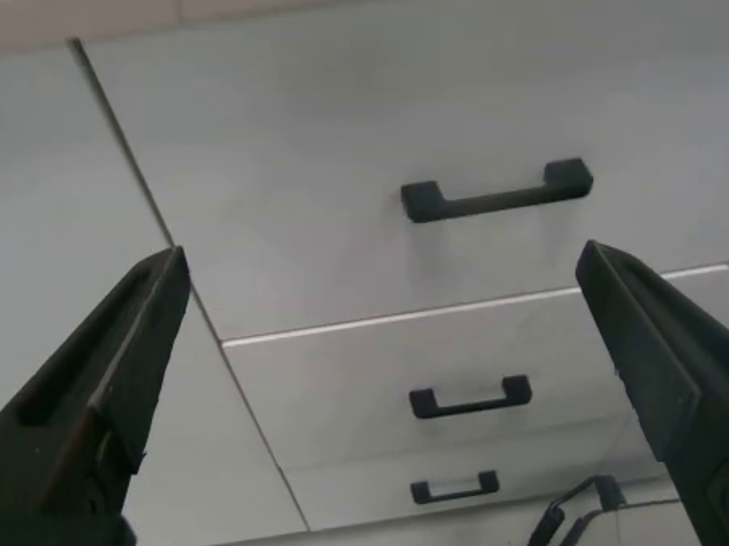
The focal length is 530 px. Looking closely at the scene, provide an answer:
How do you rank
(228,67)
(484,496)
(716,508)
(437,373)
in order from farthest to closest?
(484,496), (437,373), (228,67), (716,508)

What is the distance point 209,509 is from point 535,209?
50.5 centimetres

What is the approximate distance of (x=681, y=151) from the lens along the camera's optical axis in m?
0.308

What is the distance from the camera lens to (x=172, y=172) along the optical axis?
10.38 inches

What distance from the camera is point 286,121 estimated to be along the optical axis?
0.254 meters

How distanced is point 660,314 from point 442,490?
618 mm

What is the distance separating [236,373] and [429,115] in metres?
0.245

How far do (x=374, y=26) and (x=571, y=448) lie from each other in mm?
546

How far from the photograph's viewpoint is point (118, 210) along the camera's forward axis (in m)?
0.276

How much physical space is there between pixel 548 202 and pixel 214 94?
7.98 inches

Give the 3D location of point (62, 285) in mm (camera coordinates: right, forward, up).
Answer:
(-182, 308, -7)

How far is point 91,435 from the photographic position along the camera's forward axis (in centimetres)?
7.9

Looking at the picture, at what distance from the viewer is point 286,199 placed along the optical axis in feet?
0.946

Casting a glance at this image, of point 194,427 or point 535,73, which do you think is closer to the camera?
point 535,73

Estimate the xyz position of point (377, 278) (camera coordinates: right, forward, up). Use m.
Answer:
(0.008, 0.348, -0.004)

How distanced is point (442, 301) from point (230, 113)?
199mm

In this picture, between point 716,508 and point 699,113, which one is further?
point 699,113

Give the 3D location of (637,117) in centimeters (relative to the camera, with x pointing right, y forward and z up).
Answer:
(14.6, 28.6, 8.3)

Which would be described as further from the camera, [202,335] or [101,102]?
[202,335]

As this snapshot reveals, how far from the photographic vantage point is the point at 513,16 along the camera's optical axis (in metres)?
0.234

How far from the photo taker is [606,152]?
0.986 feet

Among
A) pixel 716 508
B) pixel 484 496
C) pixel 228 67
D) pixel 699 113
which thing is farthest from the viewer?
pixel 484 496

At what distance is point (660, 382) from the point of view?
9.7 centimetres
